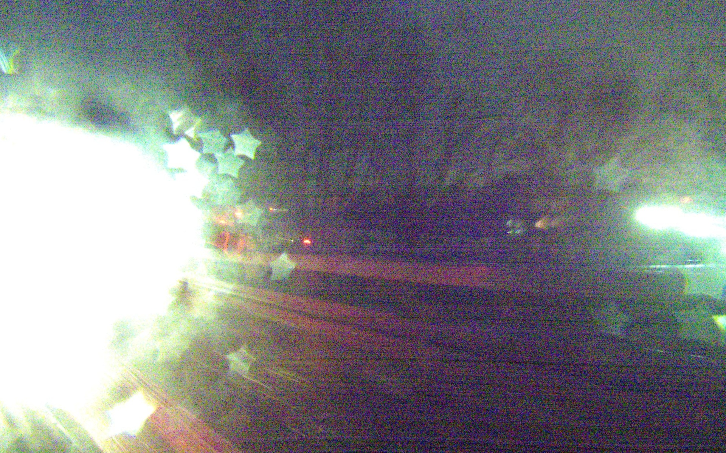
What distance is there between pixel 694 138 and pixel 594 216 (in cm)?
425

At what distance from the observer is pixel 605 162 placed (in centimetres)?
1377

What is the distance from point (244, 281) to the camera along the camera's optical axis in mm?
15688

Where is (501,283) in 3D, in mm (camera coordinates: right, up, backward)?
(10934, -4294, -28589)

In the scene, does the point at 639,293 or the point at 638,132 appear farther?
the point at 639,293

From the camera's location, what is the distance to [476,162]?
15656 mm

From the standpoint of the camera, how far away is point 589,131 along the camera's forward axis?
557 inches

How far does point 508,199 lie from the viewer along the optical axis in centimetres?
2766

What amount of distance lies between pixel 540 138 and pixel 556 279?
76.6ft

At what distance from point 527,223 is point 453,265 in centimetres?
1447

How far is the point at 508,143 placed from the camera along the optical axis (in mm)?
16465

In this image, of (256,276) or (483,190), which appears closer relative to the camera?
(256,276)

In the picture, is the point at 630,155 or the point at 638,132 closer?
the point at 630,155

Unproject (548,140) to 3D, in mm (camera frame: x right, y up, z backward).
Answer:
(6934, 3001, -13688)

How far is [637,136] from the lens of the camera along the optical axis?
1318 centimetres

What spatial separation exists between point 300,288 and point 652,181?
45.1 ft

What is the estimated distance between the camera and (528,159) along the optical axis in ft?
45.7

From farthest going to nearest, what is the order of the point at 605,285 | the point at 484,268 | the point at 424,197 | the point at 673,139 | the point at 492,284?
the point at 484,268 > the point at 605,285 > the point at 492,284 > the point at 424,197 > the point at 673,139

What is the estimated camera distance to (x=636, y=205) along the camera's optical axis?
534 inches

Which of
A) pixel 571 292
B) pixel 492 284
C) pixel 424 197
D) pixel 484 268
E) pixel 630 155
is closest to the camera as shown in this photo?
pixel 630 155

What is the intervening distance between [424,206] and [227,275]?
9.61m

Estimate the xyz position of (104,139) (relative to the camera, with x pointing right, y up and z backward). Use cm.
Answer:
(-1369, 452, -2047)

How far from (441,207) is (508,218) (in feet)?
50.5
